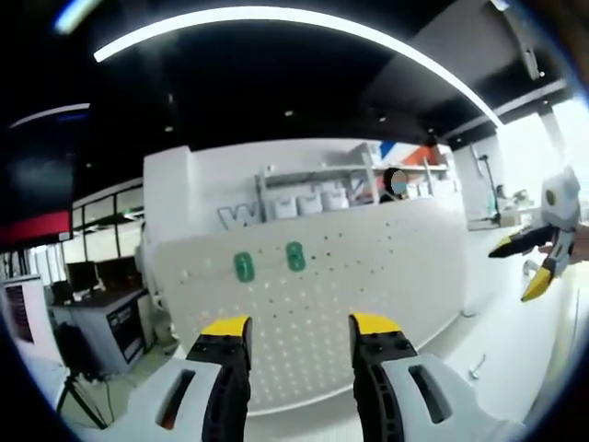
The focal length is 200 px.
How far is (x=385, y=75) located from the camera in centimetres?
176.3

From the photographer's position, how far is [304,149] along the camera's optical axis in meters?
2.981

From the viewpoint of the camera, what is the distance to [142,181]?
261.4cm

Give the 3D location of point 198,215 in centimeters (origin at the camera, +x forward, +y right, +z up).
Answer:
(251.0, -139.8, 14.0)

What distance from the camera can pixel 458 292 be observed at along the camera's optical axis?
40.3 centimetres

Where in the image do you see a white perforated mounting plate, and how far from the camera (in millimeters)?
(321, 286), 298 millimeters

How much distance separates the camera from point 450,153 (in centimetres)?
367.5

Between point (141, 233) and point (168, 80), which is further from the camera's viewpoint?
point (141, 233)

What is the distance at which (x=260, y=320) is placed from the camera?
271 mm

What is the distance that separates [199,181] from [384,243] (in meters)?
2.813

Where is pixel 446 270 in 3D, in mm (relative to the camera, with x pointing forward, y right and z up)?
(384, 382, -116)

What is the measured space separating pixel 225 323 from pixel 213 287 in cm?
18.9

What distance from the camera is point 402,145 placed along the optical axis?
3.538 metres

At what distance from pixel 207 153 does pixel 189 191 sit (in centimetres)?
71.6

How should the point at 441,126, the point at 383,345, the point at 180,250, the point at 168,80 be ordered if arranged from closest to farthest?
the point at 383,345
the point at 180,250
the point at 168,80
the point at 441,126

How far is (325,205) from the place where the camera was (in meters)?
2.376

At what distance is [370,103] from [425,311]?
2871 millimetres

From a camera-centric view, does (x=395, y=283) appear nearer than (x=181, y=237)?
Yes
